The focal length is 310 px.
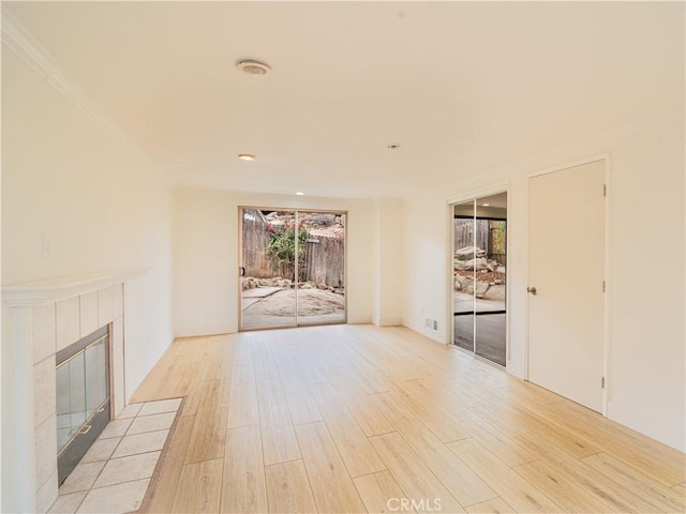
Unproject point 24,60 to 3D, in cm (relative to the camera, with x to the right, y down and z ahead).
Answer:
(-157, -97, 154)

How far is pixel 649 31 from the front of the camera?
1.41m

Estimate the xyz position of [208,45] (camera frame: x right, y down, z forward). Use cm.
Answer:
(-65, -102, 151)

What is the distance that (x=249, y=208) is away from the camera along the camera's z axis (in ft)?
17.7

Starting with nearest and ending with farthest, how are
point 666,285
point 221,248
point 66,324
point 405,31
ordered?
point 405,31, point 66,324, point 666,285, point 221,248

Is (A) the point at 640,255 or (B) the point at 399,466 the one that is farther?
(A) the point at 640,255

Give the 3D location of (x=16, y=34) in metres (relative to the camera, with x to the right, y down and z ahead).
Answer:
(-1.49, -1.02, 1.43)

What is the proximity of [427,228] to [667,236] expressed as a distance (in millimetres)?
3084

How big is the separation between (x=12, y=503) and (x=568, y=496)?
283 centimetres

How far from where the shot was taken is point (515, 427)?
96.9 inches

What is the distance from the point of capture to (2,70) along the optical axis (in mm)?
1429

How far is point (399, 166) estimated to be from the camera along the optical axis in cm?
365

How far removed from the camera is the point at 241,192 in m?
5.26

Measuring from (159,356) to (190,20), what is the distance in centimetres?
392

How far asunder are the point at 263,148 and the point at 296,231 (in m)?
2.79

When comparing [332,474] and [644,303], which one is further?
[644,303]

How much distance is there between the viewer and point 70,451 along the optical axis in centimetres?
198

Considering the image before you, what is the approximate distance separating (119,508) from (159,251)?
2975 millimetres

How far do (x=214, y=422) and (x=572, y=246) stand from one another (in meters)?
3.51

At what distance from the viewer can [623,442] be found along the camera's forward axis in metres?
2.27

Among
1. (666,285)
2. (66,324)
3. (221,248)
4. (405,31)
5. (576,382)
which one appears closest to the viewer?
(405,31)

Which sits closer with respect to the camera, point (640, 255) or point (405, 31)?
point (405, 31)

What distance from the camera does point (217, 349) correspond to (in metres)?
4.42
